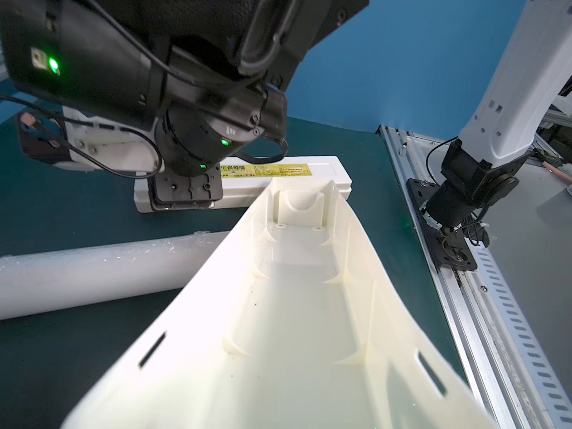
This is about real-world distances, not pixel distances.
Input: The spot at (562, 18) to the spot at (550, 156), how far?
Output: About 65.1 centimetres.
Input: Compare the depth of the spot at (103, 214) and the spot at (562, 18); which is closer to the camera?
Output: The spot at (562, 18).
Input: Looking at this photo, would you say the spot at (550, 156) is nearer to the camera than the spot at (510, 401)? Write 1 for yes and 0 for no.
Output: 0
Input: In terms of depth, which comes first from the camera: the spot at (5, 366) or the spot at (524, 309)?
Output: The spot at (5, 366).
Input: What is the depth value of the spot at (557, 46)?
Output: About 24.0 centimetres.
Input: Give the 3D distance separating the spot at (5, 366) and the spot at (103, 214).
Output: About 16.8 centimetres.
